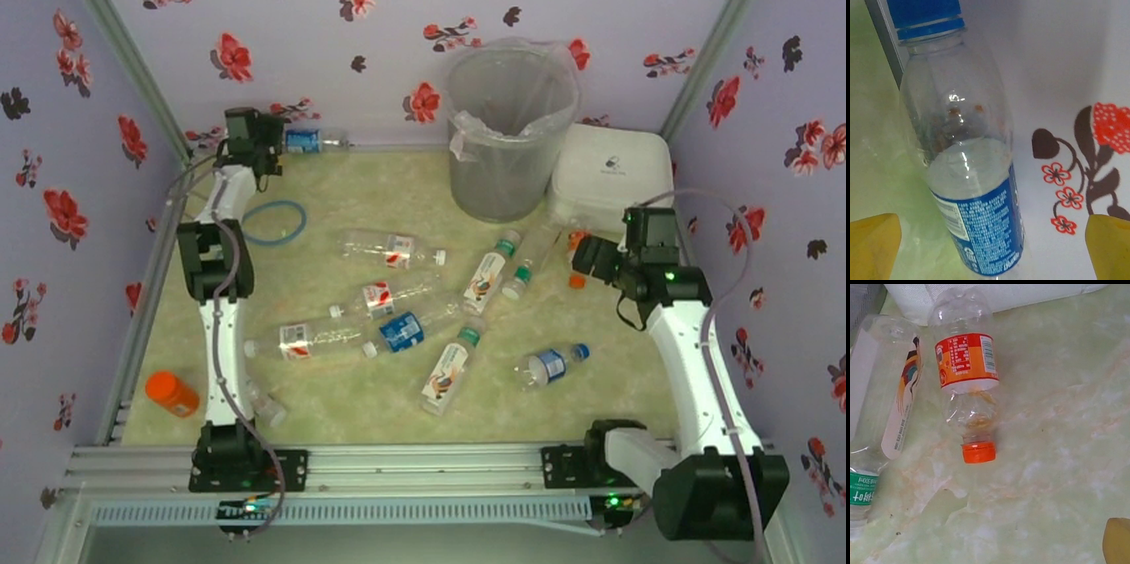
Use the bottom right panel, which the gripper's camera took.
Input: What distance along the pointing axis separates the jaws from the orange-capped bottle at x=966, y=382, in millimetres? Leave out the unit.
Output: 172
